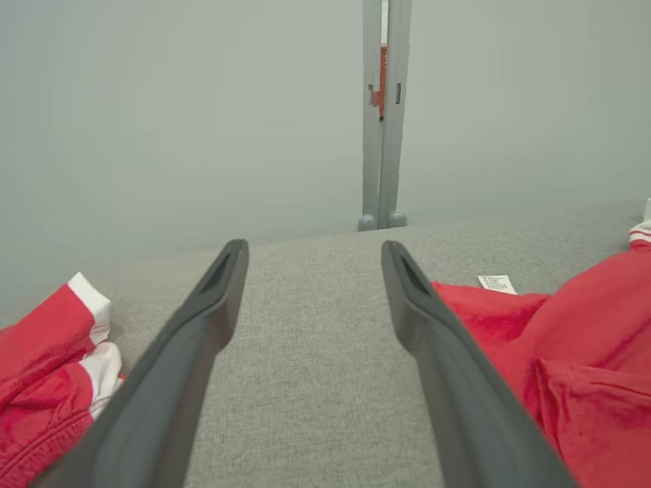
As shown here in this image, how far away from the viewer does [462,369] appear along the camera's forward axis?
0.068 meters

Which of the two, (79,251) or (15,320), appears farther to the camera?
(79,251)

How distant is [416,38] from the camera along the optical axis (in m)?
0.566

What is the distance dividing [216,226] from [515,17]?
2.215 ft

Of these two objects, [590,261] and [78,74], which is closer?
[590,261]

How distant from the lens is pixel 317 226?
0.724 meters

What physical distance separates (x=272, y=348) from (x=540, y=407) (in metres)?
0.172

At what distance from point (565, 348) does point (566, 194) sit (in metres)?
0.716

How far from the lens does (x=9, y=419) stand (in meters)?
0.186

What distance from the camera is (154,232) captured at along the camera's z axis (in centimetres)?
67.0

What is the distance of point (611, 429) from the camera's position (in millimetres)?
182

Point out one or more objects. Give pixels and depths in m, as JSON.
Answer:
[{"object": "slim grey metal upright post", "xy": [371, 148], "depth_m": 0.655}]

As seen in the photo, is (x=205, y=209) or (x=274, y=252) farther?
(x=205, y=209)

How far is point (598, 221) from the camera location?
0.410 metres

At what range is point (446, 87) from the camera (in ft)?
2.021

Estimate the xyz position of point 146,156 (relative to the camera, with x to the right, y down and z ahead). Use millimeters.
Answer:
(-332, -164, 590)

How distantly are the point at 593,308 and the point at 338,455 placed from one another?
20.0cm

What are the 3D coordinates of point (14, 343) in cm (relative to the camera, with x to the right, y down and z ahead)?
(-22.0, 7.2, 21.7)
